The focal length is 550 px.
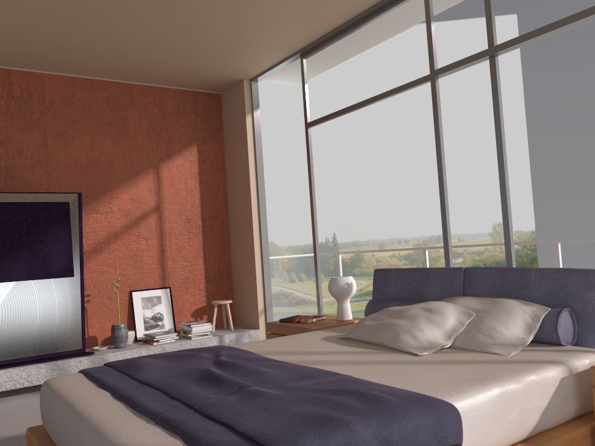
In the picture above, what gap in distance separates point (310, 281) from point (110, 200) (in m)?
17.5

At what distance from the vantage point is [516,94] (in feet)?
74.2

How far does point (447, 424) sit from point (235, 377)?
0.94m

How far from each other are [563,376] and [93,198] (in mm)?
4910

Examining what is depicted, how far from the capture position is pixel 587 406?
7.95 feet

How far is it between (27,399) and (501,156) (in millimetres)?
4359

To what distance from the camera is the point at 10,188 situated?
5390 mm

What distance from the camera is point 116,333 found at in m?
5.46

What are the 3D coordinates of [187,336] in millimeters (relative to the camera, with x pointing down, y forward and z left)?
(1231, 5881, 1191)

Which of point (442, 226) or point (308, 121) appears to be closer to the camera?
point (442, 226)

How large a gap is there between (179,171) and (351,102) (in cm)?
1781

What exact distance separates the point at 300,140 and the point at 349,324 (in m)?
19.7

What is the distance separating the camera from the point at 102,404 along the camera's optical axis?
2.21m

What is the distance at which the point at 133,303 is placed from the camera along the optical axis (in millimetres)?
5937

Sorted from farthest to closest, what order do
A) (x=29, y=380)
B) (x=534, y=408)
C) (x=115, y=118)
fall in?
1. (x=115, y=118)
2. (x=29, y=380)
3. (x=534, y=408)

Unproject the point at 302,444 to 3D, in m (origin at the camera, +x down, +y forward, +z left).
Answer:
(0.64, 1.56, -0.02)

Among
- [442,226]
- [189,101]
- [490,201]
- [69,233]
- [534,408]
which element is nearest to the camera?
[534,408]

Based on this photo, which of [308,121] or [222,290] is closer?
[308,121]

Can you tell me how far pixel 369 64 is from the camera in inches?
915

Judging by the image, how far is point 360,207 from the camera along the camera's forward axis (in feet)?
75.5

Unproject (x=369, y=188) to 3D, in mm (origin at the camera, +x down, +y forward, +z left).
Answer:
(-1439, 23008, -3024)

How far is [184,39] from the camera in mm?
5073

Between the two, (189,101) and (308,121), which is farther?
(189,101)
